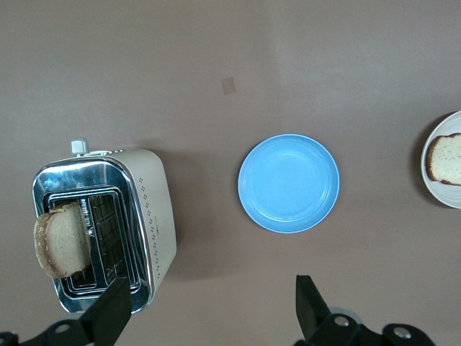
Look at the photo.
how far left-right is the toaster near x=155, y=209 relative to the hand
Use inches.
4.7 in to the left.
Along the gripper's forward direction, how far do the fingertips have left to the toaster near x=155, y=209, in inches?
Roughly 11.9 in.
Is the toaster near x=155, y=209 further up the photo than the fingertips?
Yes.
